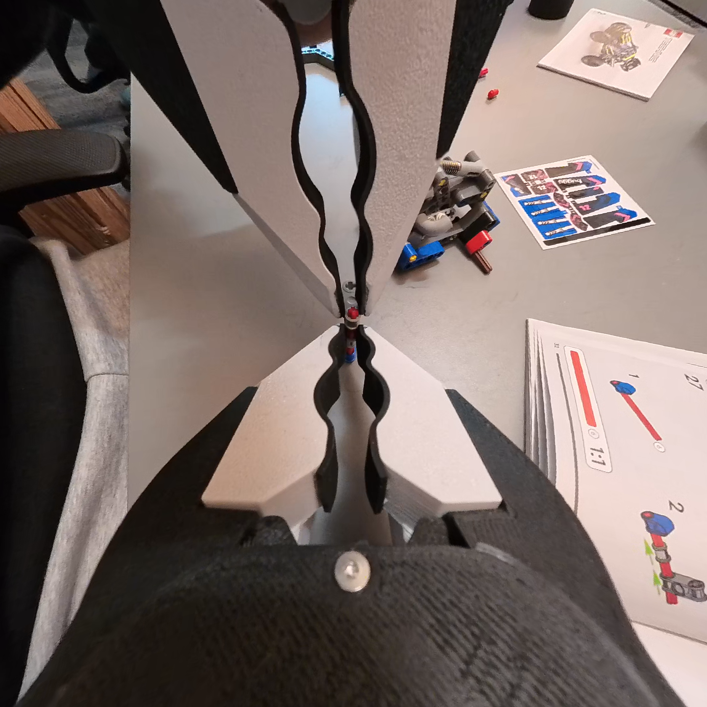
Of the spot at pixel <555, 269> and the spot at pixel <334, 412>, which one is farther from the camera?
spot at pixel <555, 269>

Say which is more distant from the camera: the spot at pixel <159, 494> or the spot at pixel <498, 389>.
spot at pixel <498, 389>

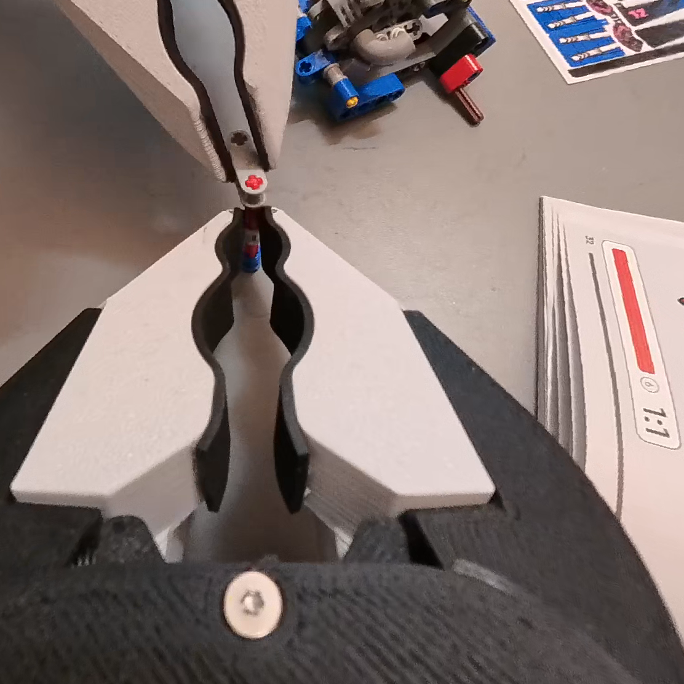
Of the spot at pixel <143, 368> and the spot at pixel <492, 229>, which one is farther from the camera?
spot at pixel <492, 229>

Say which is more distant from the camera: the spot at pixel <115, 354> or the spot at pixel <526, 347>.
spot at pixel <526, 347>

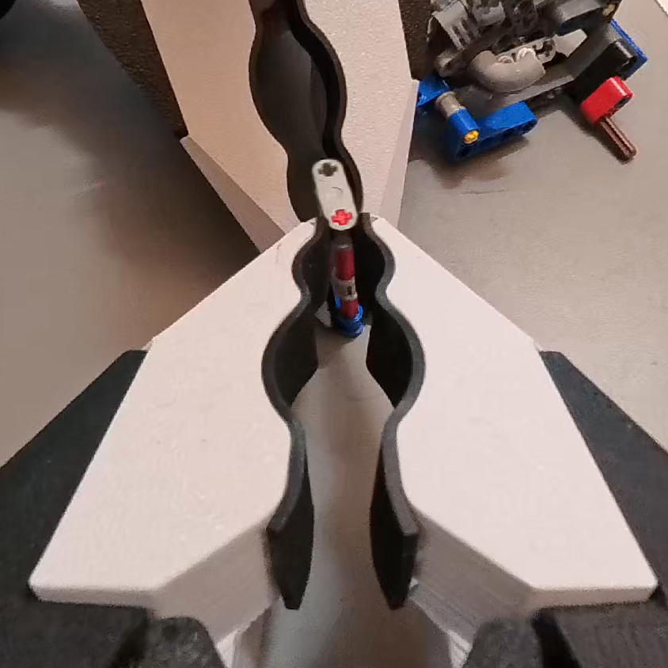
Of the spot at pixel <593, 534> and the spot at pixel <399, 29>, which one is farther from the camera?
spot at pixel <399, 29>

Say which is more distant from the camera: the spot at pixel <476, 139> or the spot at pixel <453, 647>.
spot at pixel <476, 139>

